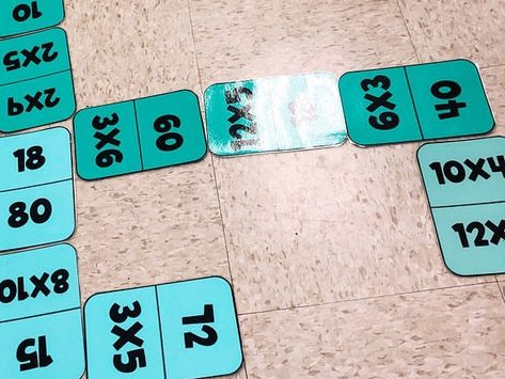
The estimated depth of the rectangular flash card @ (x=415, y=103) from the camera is 142 cm.
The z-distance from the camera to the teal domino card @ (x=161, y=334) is 131 cm.
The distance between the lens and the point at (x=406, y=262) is 132 cm.
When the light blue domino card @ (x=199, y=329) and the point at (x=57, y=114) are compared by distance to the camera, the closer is the light blue domino card @ (x=199, y=329).
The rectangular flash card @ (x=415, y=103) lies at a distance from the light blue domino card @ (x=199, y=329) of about 40 cm.
